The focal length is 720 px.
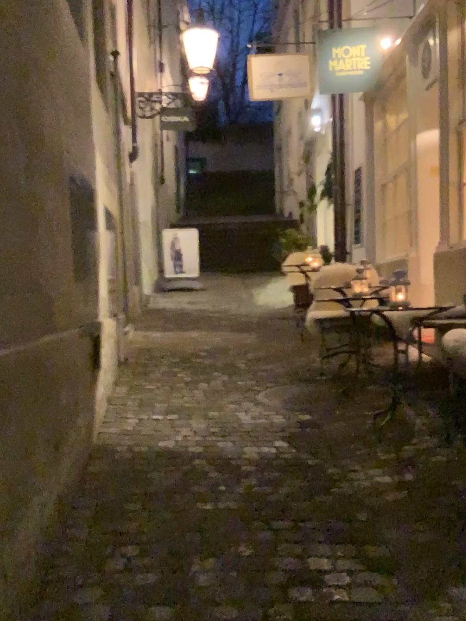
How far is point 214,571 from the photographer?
249cm

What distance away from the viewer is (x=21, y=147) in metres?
2.43

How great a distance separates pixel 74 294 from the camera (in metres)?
3.45

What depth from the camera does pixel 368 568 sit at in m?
2.54

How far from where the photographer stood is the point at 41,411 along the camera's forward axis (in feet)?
8.10

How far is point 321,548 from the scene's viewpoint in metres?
2.69

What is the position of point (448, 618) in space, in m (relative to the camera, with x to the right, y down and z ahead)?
(0.68, 0.97, 2.21)

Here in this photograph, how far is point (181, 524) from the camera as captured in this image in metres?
2.89

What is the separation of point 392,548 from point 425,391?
2245 mm

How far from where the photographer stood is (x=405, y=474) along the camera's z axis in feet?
11.3

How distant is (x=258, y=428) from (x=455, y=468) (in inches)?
49.2

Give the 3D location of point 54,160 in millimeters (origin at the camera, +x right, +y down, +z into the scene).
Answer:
(-751, -629, 3042)

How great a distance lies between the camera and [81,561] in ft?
8.30

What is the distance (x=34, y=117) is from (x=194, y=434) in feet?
7.02

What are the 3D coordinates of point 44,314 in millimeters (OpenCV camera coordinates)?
(-708, 16, 2685)
